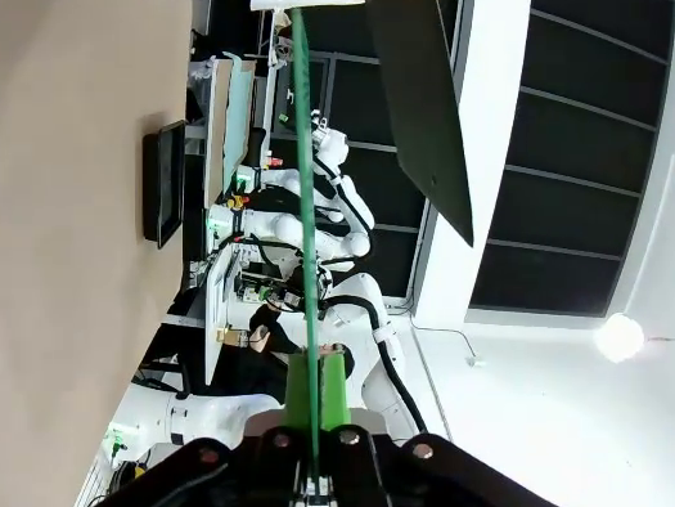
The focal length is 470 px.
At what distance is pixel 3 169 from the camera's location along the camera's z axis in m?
0.292

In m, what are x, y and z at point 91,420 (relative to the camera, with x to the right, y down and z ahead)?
(-0.311, 0.213, 0.510)

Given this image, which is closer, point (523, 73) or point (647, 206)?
point (523, 73)

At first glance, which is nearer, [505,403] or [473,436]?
[473,436]

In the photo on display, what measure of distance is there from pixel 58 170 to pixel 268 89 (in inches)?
157.76

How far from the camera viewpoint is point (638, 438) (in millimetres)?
3799

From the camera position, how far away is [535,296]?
575.0 centimetres

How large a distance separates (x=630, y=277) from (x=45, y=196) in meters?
6.605

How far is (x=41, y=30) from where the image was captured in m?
0.305

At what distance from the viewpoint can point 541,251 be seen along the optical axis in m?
5.473

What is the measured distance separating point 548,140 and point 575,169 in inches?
20.88

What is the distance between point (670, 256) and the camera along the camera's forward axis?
4653 mm

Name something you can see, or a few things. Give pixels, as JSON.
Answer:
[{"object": "PCB", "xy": [306, 194]}]

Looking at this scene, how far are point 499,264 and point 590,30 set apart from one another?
3.044m

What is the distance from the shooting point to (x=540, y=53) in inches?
176.00

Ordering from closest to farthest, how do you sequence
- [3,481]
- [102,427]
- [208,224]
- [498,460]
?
[3,481] < [102,427] < [208,224] < [498,460]

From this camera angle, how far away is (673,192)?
4605 millimetres

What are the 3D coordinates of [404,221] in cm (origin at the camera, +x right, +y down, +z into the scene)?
(77.4, -36.3, 534.5)
